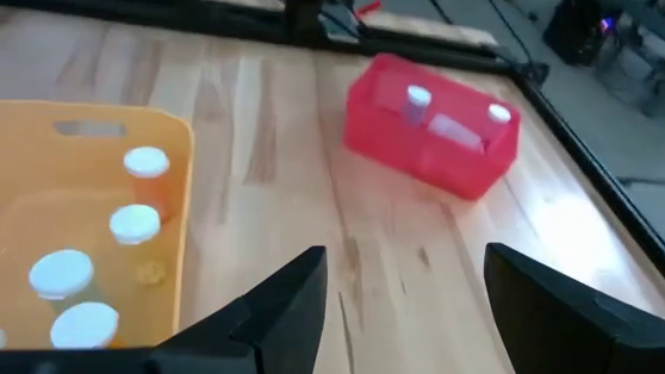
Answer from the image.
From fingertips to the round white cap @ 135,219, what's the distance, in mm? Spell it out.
two hundred five millimetres
